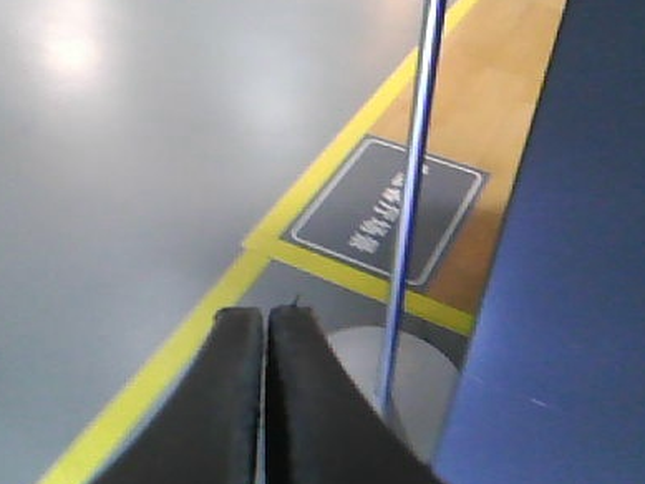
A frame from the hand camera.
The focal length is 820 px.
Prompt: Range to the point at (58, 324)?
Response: 54.9 inches.

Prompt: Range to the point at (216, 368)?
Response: 3.8 inches.

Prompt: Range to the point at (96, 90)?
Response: 78.4 inches.

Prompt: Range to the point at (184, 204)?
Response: 65.4 inches.

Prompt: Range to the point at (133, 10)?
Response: 93.0 inches.

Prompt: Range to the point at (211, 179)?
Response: 68.1 inches.

